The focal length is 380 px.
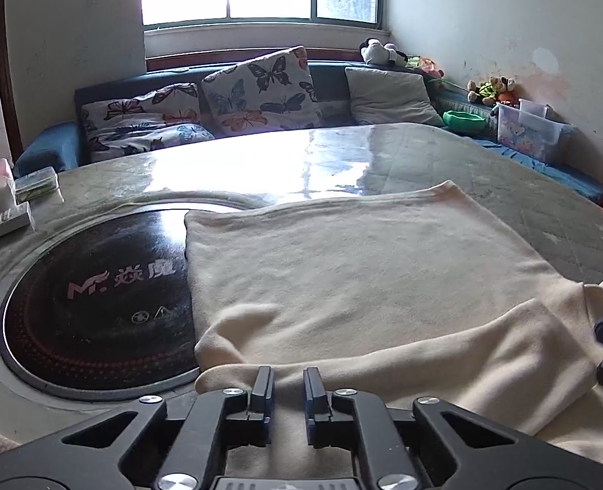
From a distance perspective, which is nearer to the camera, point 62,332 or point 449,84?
point 62,332

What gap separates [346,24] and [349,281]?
3098mm

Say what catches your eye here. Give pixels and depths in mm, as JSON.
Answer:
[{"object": "cream garment", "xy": [362, 278], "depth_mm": 252}, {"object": "black round hotplate", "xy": [93, 298], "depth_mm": 234}]

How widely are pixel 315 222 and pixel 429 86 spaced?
241.6 centimetres

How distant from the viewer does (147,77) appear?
1672 mm

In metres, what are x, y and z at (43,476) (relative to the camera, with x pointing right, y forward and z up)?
(-0.051, 0.051, -0.044)

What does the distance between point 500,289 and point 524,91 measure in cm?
228.0

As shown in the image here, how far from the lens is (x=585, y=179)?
1563 mm

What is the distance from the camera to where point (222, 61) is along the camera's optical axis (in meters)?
2.157

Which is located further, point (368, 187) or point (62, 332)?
point (368, 187)

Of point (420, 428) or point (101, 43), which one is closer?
point (420, 428)

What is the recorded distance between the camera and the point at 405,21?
256.7 cm

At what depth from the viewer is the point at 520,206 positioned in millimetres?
396

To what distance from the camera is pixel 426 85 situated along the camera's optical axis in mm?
2308

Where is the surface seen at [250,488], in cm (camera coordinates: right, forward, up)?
(-0.9, 5.9, -4.5)

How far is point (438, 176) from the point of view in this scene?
1.496 feet

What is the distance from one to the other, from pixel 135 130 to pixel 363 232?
1578 millimetres

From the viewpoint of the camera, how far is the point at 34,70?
1.413 m
